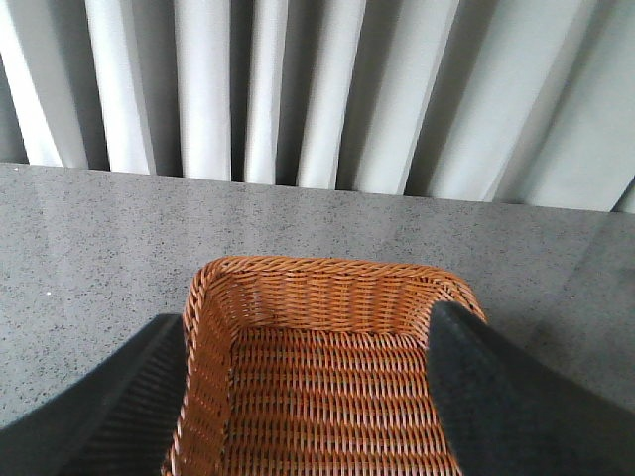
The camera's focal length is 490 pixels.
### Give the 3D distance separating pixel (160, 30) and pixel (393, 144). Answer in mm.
Around 301 mm

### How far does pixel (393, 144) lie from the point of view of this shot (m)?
Around 0.615 m

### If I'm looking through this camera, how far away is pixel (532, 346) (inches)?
Around 18.9 in

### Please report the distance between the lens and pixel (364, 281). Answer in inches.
Around 17.2 in

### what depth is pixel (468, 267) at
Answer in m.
Around 0.561 m

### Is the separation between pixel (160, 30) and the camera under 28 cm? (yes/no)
No

